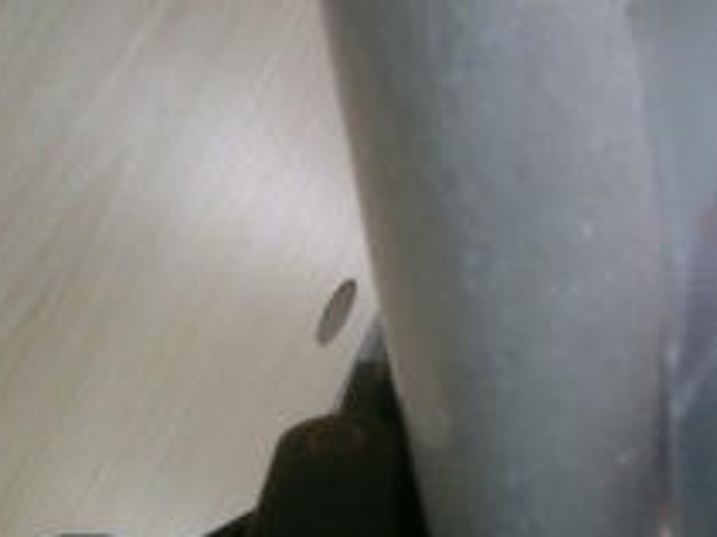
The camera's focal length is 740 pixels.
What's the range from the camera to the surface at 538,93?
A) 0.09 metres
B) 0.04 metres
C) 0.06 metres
C) 0.06 metres
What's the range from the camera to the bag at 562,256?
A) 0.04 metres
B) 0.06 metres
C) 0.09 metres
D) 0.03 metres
B) 0.06 metres
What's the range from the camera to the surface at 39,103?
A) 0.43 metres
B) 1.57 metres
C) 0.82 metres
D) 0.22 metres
D) 0.22 metres
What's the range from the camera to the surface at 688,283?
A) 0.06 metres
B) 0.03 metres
A) 0.06 metres
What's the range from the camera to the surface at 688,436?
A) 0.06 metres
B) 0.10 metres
A) 0.06 metres
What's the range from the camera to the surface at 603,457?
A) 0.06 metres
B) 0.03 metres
A) 0.06 metres
